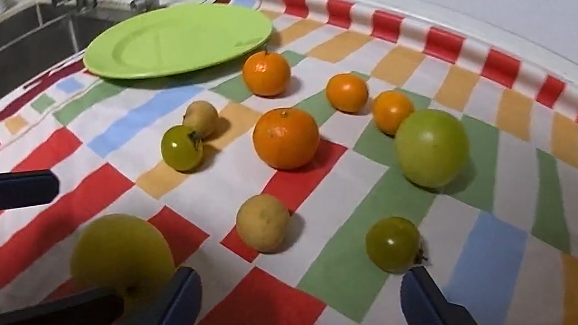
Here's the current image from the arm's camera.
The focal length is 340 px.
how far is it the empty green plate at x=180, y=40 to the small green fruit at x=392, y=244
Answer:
337mm.
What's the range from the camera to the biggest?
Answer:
202mm.
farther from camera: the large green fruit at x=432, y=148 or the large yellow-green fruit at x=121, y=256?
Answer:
The large green fruit.
